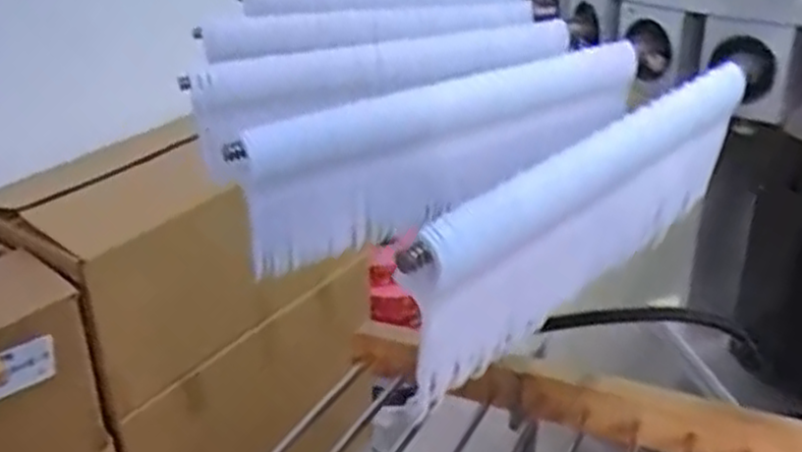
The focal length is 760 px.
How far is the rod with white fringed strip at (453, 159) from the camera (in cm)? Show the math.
Edge pixels: (247, 203), (626, 109)
Actual size ≈ 17.9 cm
Size in pixels = √((626 - 247)² + (203 - 109)²) = 390 px
Depth = focal length · actual size / size in pixels = 760 · 17.9 / 390 = 34.9 cm
